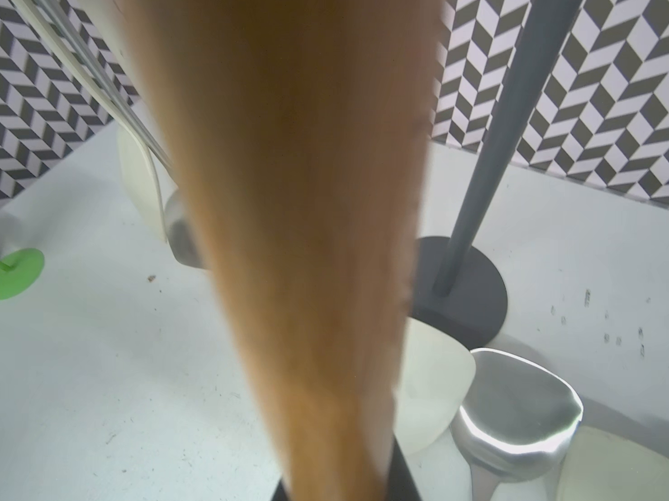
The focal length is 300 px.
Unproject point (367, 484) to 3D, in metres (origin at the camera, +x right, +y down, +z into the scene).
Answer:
(0.007, 0.048, 0.066)

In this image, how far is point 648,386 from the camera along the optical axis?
298 mm

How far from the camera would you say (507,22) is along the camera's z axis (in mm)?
338

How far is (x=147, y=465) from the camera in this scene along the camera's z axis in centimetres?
27.3

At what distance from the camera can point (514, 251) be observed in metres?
0.384

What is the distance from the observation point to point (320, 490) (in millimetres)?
63

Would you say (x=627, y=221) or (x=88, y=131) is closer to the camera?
(x=627, y=221)

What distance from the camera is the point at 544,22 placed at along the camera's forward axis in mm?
136

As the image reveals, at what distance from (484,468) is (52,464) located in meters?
0.404

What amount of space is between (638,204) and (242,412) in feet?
1.717

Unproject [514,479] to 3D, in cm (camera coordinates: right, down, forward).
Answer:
(15.0, 18.0, 25.8)

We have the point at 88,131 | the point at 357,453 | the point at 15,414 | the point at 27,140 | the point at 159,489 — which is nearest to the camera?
the point at 357,453

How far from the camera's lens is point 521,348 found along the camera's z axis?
1.049ft

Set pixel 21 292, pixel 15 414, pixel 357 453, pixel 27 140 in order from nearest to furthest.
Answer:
1. pixel 357 453
2. pixel 15 414
3. pixel 21 292
4. pixel 27 140

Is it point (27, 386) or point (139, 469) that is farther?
point (27, 386)

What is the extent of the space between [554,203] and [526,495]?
1.071 feet

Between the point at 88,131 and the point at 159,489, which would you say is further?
the point at 88,131

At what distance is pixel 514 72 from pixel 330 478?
180 mm

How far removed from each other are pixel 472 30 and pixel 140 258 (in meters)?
0.482

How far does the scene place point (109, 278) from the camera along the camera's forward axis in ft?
1.253

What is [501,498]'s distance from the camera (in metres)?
0.252

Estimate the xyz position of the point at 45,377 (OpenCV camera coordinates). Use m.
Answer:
(-0.326, 0.134, 0.319)

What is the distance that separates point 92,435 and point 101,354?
0.262 feet
